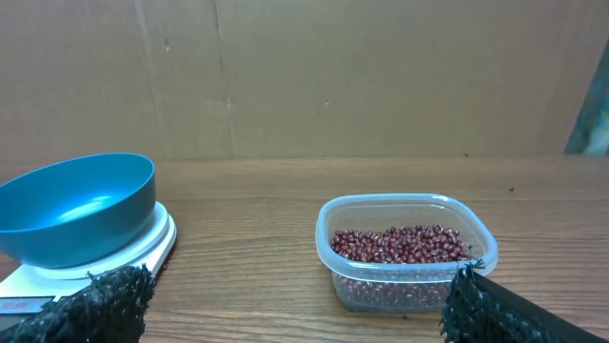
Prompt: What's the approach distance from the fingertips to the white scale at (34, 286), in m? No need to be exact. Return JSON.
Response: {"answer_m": 0.16}

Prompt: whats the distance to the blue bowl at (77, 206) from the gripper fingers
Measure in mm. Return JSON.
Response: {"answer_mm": 421}

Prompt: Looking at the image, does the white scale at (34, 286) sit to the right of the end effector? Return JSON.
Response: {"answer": false}

